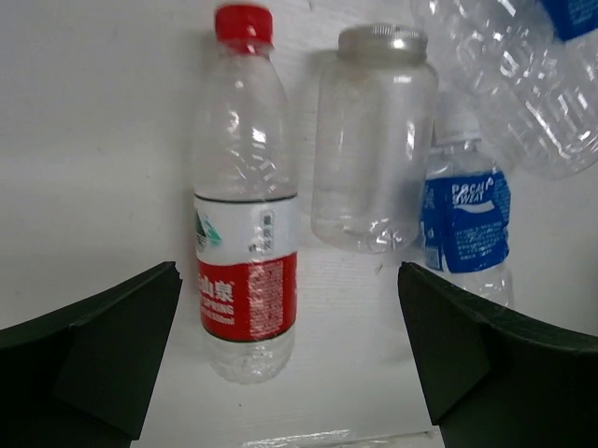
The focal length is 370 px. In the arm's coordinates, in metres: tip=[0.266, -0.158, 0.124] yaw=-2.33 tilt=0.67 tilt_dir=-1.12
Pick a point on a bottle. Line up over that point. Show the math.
Bottle: pixel (246, 159)
Going straight down, the gripper lands at: (262, 230)
Gap right in the image ≈ -0.005 m
Gap up in the image ≈ 0.039 m
Image right, in the arm's axes = (cos(yaw), sin(yaw)) = (cos(-2.33), sin(-2.33)) = (-0.688, -0.725)
Image up, in the arm's axes = (-sin(yaw), cos(yaw)) = (0.725, -0.688)
Move = gap right × image right + gap up × image up = -0.005 × (-0.688, -0.725) + 0.039 × (0.725, -0.688) = (0.032, -0.023) m
New position = tip + move = (0.266, -0.158) + (0.032, -0.023) = (0.298, -0.181) m
Distance to move = √(0.032² + (-0.023)²) = 0.039 m
Lined up before the move (within 0.02 m)? 0.039 ≥ 0.02, so no
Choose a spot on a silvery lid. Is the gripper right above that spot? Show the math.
Silvery lid: pixel (378, 36)
Going straight down, the gripper lands at: (262, 230)
Gap right in the image ≈ 0.071 m
Gap up in the image ≈ 0.104 m
Image right, in the arm's axes = (cos(yaw), sin(yaw)) = (cos(-2.33), sin(-2.33)) = (-0.688, -0.725)
Image up, in the arm's axes = (-sin(yaw), cos(yaw)) = (0.725, -0.688)
Move = gap right × image right + gap up × image up = 0.071 × (-0.688, -0.725) + 0.104 × (0.725, -0.688) = (0.027, -0.123) m
New position = tip + move = (0.266, -0.158) + (0.027, -0.123) = (0.293, -0.281) m
Distance to move = √(0.027² + (-0.123)²) = 0.126 m
Lined up (within 0.02 m)? 0.126 ≥ 0.02, so no
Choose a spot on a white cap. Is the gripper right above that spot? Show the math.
White cap: pixel (455, 123)
Going straight down, the gripper lands at: (262, 230)
Gap right in the image ≈ 0.148 m
Gap up in the image ≈ 0.058 m
Image right, in the arm's axes = (cos(yaw), sin(yaw)) = (cos(-2.33), sin(-2.33)) = (-0.688, -0.725)
Image up, in the arm's axes = (-sin(yaw), cos(yaw)) = (0.725, -0.688)
Move = gap right × image right + gap up × image up = 0.148 × (-0.688, -0.725) + 0.058 × (0.725, -0.688) = (-0.060, -0.147) m
New position = tip + move = (0.266, -0.158) + (-0.060, -0.147) = (0.206, -0.305) m
Distance to move = √((-0.060)² + (-0.147)²) = 0.159 m
Lined up (within 0.02 m)? 0.159 ≥ 0.02, so no
